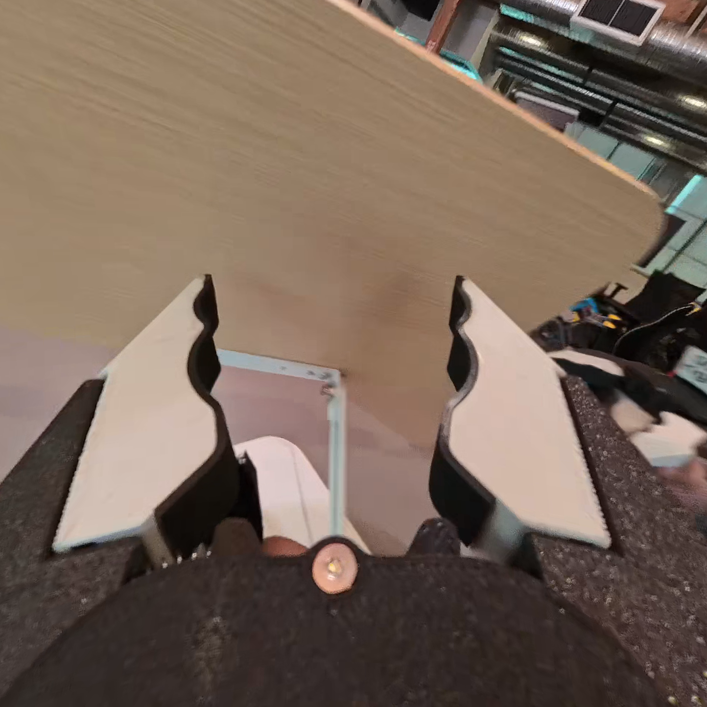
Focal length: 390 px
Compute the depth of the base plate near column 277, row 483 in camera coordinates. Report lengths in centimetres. 34.7 cm.
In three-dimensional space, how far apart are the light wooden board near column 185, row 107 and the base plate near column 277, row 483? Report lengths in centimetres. 29.6 cm.
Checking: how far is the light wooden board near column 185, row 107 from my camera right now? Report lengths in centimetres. 12.0 cm.
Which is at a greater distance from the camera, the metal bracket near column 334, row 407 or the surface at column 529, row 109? The surface at column 529, row 109.
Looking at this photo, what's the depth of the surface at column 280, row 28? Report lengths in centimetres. 10.5 cm.
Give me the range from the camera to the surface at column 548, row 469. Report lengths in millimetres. 72 mm.
